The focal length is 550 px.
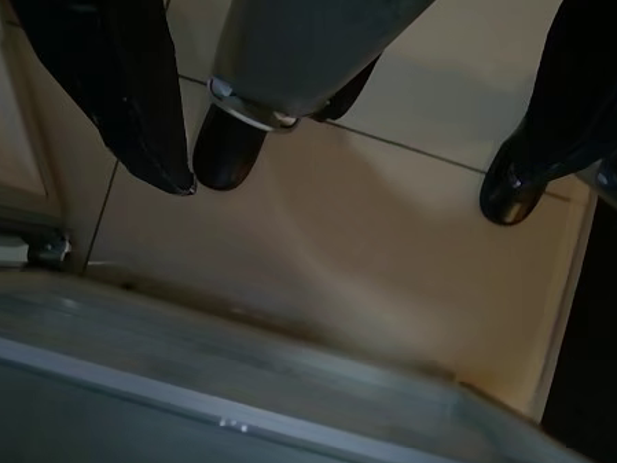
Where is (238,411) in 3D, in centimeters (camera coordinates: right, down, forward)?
(-4.3, 11.2, 33.2)

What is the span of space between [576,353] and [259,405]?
0.46 meters

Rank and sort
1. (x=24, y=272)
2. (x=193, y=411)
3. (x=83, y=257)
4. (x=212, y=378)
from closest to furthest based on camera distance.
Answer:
1. (x=193, y=411)
2. (x=212, y=378)
3. (x=24, y=272)
4. (x=83, y=257)

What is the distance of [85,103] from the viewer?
0.266 feet

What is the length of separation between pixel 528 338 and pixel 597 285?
0.10 metres

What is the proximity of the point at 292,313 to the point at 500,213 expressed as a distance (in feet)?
0.89

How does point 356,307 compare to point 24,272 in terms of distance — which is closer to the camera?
point 24,272

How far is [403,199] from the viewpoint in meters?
0.64

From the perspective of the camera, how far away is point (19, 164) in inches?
20.09

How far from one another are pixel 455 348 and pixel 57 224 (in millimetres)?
463

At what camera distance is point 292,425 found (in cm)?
33.3

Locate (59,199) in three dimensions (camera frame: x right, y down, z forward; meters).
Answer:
(-0.276, -0.035, 0.604)

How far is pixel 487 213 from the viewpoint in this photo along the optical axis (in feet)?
2.12

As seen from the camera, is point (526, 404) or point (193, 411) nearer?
point (193, 411)

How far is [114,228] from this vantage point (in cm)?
61.0

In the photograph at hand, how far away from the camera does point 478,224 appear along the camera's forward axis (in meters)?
0.65

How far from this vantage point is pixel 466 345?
0.64 metres
